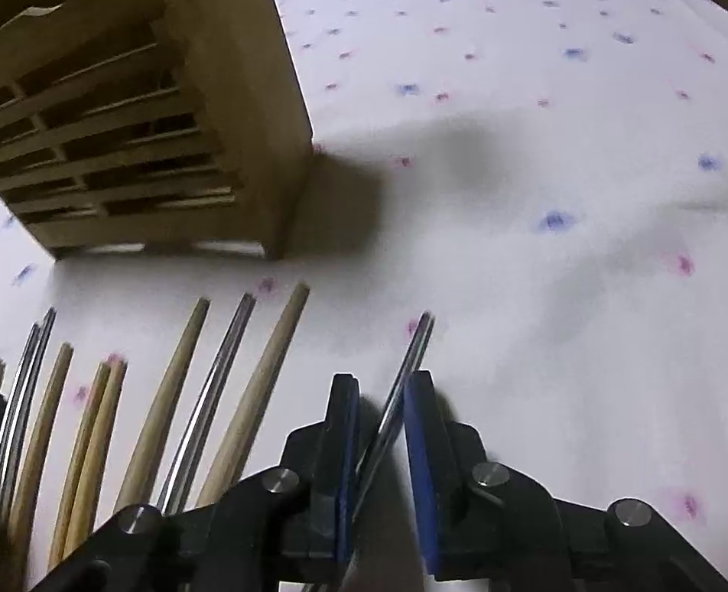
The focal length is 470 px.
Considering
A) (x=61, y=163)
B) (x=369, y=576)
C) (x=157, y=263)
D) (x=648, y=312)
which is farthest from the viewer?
(x=157, y=263)

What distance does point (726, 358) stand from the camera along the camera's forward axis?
4.24 inches

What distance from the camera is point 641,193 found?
14.9 centimetres

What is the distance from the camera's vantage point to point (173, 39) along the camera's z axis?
10.3 centimetres

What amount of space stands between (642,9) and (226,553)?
359mm

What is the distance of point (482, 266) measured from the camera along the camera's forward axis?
0.486ft

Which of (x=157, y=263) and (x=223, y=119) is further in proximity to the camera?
(x=157, y=263)

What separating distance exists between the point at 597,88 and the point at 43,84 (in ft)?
0.765

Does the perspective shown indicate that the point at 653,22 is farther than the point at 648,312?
Yes

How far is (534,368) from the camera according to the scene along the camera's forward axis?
124mm

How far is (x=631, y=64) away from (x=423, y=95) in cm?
11.6

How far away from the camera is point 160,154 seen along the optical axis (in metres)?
0.138

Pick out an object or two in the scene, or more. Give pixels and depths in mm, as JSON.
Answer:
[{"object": "metal chopstick", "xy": [411, 355], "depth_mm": 136}]

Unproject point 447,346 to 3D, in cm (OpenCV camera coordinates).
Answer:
(2.4, 1.5, 13.5)

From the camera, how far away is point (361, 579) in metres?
0.103

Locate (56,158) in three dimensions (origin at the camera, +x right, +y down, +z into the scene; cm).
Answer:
(-12.0, -5.1, 14.9)

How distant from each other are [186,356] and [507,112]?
0.548ft

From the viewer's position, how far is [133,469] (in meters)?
0.132
